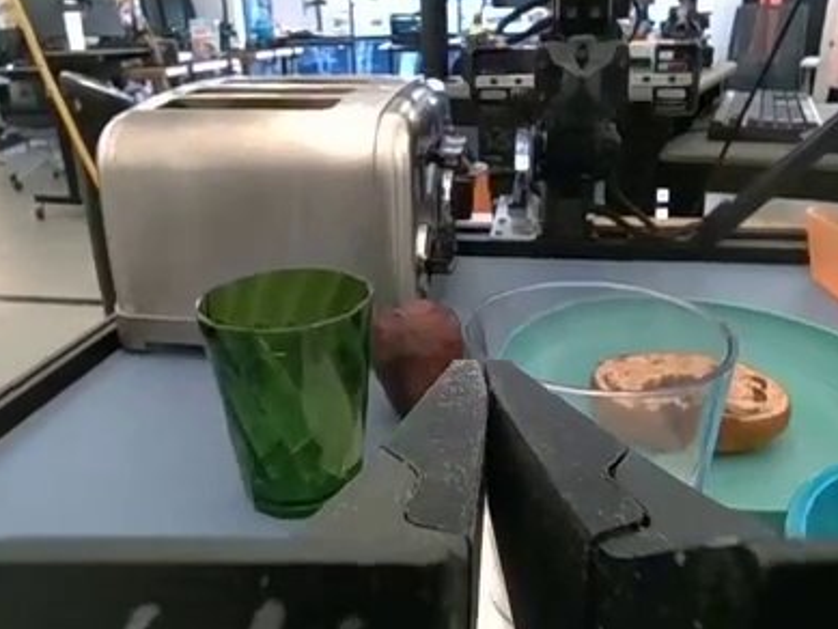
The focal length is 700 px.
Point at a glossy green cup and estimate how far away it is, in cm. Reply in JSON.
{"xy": [285, 390], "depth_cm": 34.6}
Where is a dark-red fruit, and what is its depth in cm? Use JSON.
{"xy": [419, 341], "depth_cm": 43.7}
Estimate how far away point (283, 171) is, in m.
0.49
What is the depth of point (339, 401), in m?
0.36
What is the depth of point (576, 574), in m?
0.07
